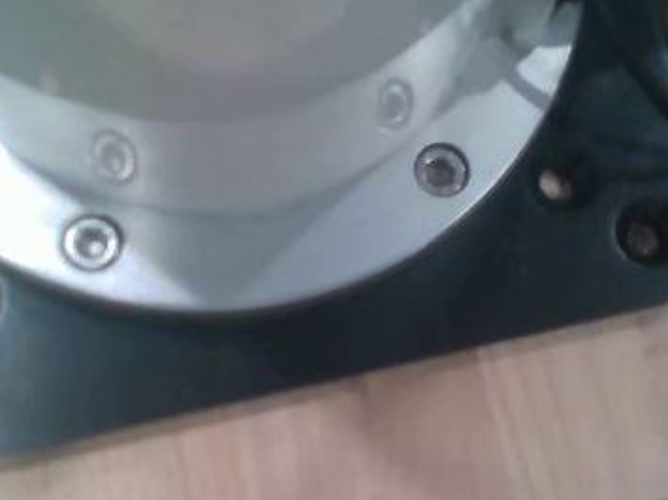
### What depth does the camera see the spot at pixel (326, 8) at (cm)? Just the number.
8.9

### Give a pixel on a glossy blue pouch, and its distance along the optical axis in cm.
Can't see any glossy blue pouch

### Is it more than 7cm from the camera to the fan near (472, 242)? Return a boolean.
No fan in this image

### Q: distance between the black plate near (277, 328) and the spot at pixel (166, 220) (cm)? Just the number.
3.2

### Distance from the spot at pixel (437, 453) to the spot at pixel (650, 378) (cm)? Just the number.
4.0

